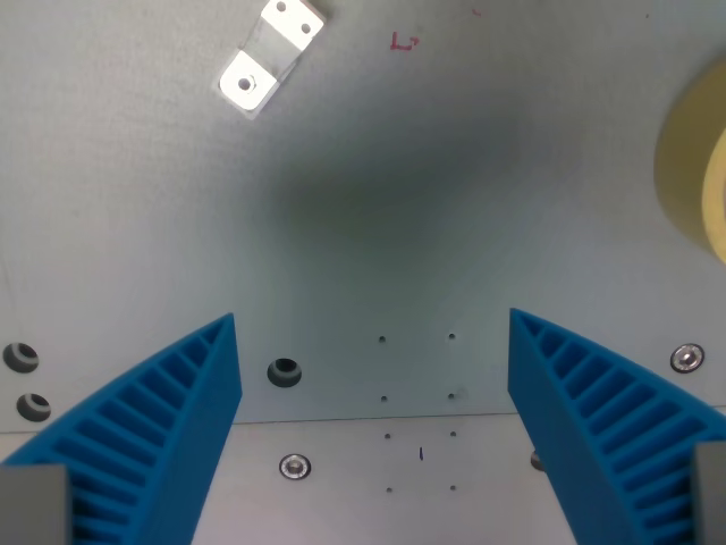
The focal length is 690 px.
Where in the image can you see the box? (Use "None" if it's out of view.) None
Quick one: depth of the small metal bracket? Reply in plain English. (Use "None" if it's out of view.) It's about 27.3 cm away.
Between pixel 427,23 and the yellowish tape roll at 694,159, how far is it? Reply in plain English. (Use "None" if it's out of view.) Close to 12.3 cm.
